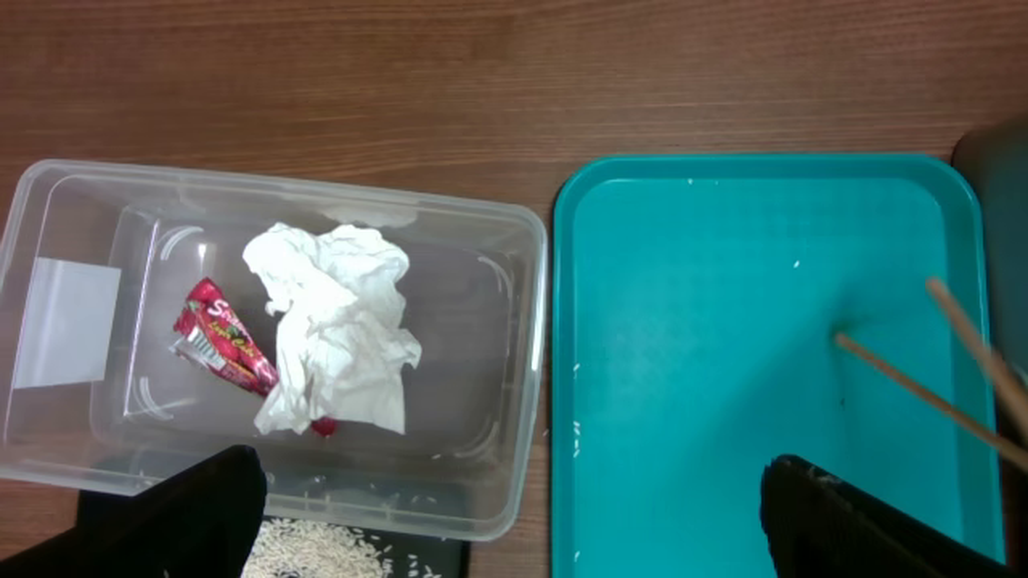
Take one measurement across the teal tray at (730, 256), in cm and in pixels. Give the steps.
True span ≈ 29.7 cm
Edge pixels: (553, 368), (974, 363)
Span in pixels = √((974 − 553)² + (368 − 363)²) = 421 px
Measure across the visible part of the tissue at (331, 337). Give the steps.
True span ≈ 12.5 cm
Edge pixels: (331, 232), (331, 416)
Span in pixels = 416 − 232 = 184 px
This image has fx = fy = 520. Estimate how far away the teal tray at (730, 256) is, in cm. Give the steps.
Depth = focal length × true span ÷ span in pixels = 520 × 29.7 ÷ 421 = 36.7 cm
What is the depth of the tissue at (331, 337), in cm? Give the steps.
Depth = focal length × true span ÷ span in pixels = 520 × 12.5 ÷ 184 = 35.3 cm
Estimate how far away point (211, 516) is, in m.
0.079
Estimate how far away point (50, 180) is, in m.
0.315
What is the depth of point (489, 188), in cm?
40.2
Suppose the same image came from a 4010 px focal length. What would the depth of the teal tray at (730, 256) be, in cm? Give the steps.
Depth = focal length × true span ÷ span in pixels = 4010 × 29.7 ÷ 421 = 282.9 cm
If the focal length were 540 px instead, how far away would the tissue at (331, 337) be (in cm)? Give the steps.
Depth = focal length × true span ÷ span in pixels = 540 × 12.5 ÷ 184 = 36.7 cm
